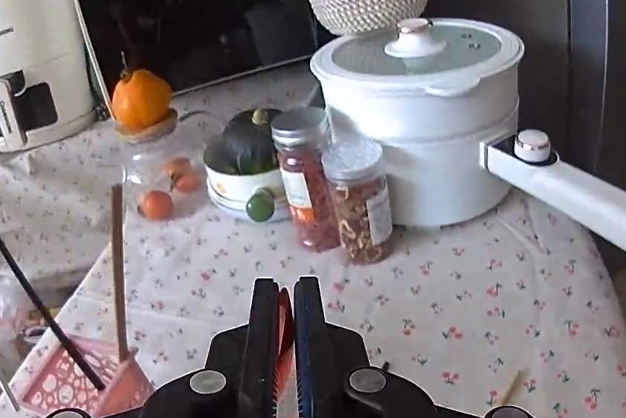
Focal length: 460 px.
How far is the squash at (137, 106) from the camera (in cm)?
58.3
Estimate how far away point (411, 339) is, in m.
0.371
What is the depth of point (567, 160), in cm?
59.9
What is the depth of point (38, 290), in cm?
74.0
